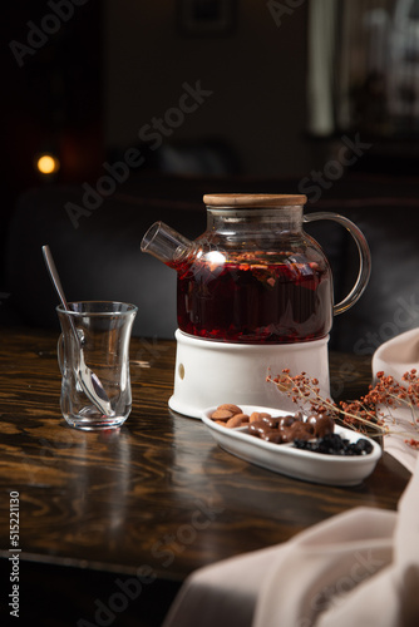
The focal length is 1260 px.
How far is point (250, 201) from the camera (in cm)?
107.9
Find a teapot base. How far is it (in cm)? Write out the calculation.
Pixel: (241, 373)
Opposite edges: (175, 379), (328, 364)
Size in the image = √((328 - 175)² + (379 - 364)²) = 154 px
Actual size ≈ 13.3 cm
Distance = focal length × actual size / size in the image = 1260 × 13.3 / 154 = 108.8 cm
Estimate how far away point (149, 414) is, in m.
1.114
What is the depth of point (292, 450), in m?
0.941
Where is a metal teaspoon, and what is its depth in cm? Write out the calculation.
Pixel: (83, 369)
Opposite edges: (43, 246), (104, 414)
Size in the image = √((104 - 43)² + (414 - 246)²) = 179 px
Actual size ≈ 15.2 cm
Distance = focal length × actual size / size in the image = 1260 × 15.2 / 179 = 107.0 cm
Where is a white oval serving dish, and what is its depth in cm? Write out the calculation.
Pixel: (294, 455)
Opposite edges: (203, 423), (371, 472)
Size in the image = √((371 - 203)² + (472 - 423)²) = 175 px
Actual size ≈ 13.1 cm
Distance = focal length × actual size / size in the image = 1260 × 13.1 / 175 = 94.3 cm
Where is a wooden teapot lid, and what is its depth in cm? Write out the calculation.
Pixel: (254, 200)
Opposite edges: (203, 201), (306, 200)
Size in the image = √((306 - 203)² + (201 - 200)²) = 103 px
Actual size ≈ 8.8 cm
Distance = focal length × actual size / size in the image = 1260 × 8.8 / 103 = 107.7 cm
